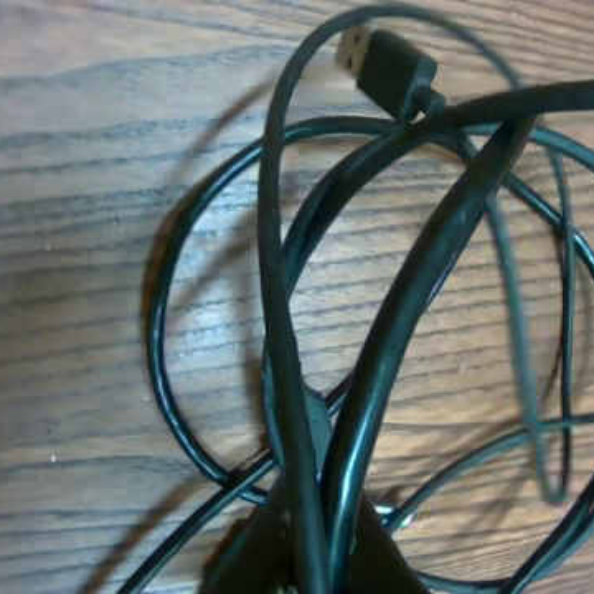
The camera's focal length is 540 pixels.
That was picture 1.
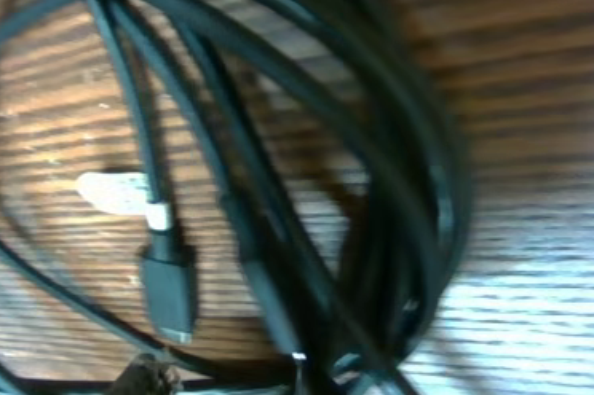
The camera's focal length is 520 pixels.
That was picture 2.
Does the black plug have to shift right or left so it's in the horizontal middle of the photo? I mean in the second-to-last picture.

left

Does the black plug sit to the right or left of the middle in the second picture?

left

